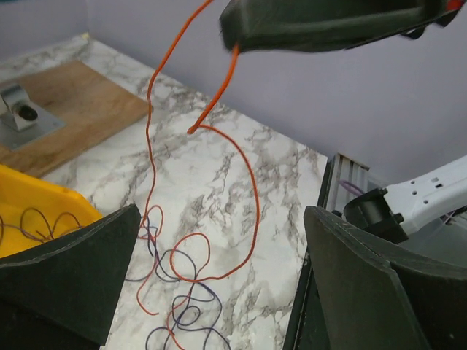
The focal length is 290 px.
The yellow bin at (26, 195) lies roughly 32.5 centimetres from the fingertips.
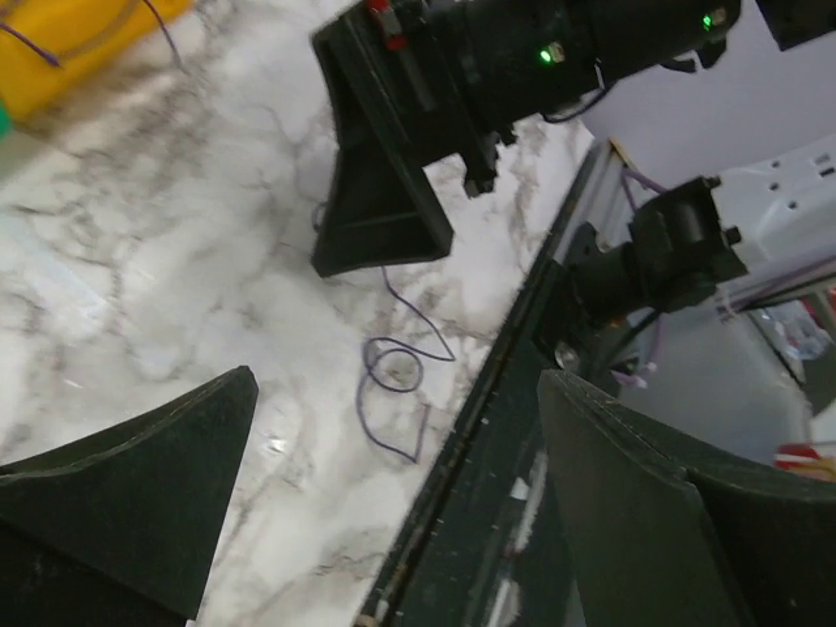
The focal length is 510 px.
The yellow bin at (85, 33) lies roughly 21.1 centimetres from the fingertips.
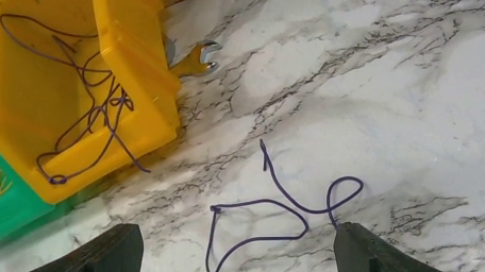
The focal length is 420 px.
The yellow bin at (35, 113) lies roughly 25.0 centimetres from the fingertips.
